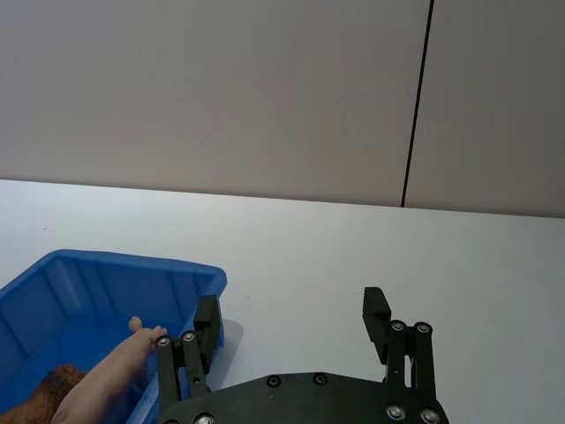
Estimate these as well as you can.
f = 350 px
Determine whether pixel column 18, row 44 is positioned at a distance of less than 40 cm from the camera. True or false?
false
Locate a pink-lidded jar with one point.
I can't see the pink-lidded jar here.
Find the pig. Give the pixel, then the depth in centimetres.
column 111, row 376, 22.5 cm
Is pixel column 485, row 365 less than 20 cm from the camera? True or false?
false
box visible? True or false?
true
